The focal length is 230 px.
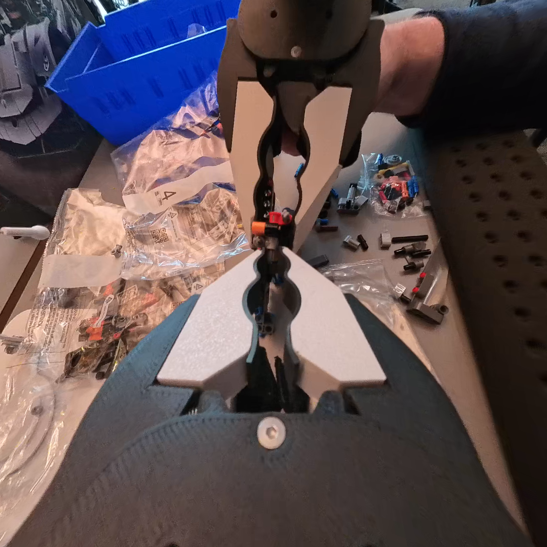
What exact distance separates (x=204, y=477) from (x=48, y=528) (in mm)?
27

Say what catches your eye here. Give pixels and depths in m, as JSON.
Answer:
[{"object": "blue bin", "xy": [142, 77], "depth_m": 0.313}, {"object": "black perforated mat", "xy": [503, 236], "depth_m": 0.188}]

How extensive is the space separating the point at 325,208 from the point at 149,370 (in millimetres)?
240

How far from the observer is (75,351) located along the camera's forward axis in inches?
8.85

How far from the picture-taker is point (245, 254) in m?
0.257

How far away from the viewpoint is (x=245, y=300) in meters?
0.092

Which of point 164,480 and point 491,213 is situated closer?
point 164,480

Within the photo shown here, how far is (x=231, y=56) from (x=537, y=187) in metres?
0.270

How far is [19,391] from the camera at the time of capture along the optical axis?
216mm

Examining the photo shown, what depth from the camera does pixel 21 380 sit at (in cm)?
21.8

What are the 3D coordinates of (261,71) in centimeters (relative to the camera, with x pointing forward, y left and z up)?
(14.2, 0.7, 12.5)

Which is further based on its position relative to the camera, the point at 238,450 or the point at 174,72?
the point at 174,72

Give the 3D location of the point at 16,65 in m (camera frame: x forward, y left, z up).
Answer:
(0.309, 0.346, 0.280)

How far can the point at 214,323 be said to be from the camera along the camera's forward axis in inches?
3.20

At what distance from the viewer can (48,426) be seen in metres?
0.213

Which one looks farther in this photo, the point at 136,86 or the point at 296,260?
the point at 136,86

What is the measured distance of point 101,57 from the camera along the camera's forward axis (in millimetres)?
417
